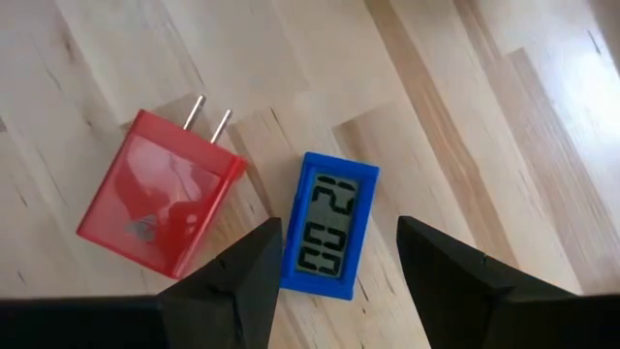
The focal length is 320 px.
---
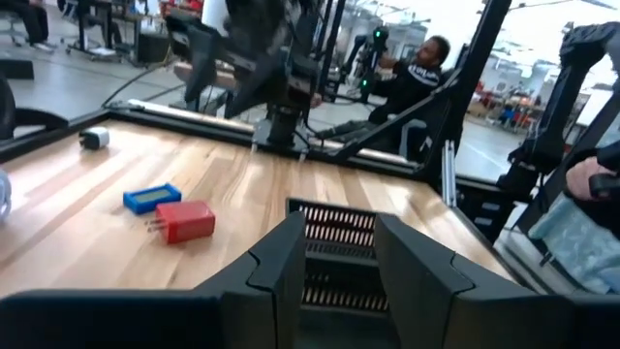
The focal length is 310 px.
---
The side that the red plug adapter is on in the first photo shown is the left.
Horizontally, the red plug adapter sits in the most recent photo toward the left.
